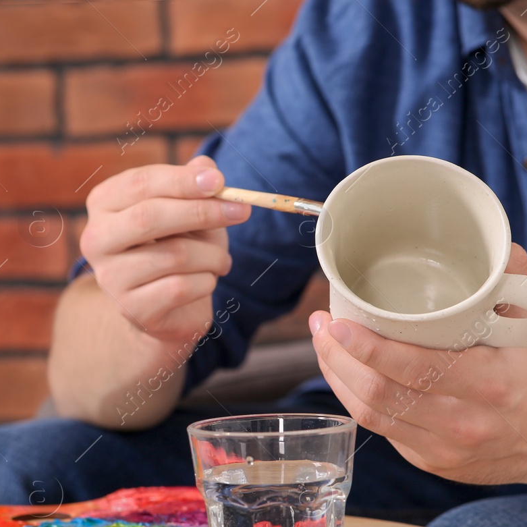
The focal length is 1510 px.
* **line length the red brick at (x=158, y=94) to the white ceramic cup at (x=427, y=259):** 0.9 metres.
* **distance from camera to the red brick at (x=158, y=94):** 1.6 metres.
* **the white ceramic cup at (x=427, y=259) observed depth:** 0.8 metres.
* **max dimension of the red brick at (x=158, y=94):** 0.2 metres.
